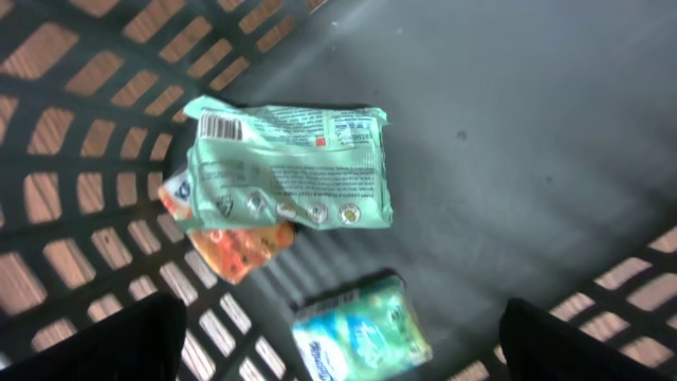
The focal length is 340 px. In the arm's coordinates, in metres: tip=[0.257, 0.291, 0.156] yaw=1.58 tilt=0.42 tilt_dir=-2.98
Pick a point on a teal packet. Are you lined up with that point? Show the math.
Teal packet: at (286, 162)
Where the gripper would land: (352, 234)
Offset right in the image ~ -0.037 m
Offset up in the image ~ 0.045 m
Image right, in the arm's axes = (cos(yaw), sin(yaw)) = (cos(1.58), sin(1.58)) = (-0.009, 1.000)
Image up, in the arm's axes = (-sin(yaw), cos(yaw)) = (-1.000, -0.009)
Move = offset right * image right + offset up * image up = -0.037 * (-0.009, 1.000) + 0.045 * (-1.000, -0.009) = (-0.045, -0.037) m
Goal = tip + move = (0.257, 0.291) + (-0.045, -0.037) = (0.212, 0.254) m
Distance to move = sqrt((-0.045)**2 + (-0.037)**2) = 0.058 m
Lined up (within 0.02 m)? 0.058 >= 0.02, so no
